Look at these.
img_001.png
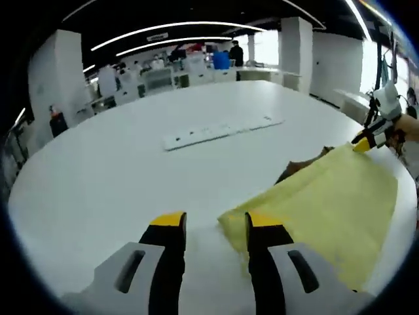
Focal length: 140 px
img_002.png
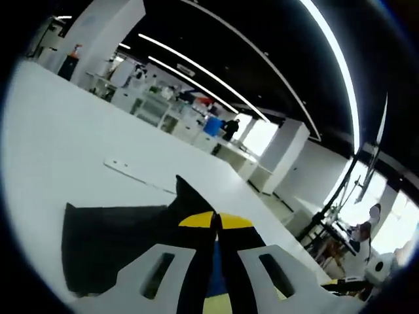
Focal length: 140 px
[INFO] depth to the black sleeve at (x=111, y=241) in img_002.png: 0.127 metres.
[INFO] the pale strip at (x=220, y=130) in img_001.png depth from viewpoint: 0.298 metres.
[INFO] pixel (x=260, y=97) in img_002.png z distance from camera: 4.495 metres.
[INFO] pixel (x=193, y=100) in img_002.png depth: 5.390 metres.
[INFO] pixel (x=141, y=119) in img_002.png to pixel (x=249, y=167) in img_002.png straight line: 2.388 metres.
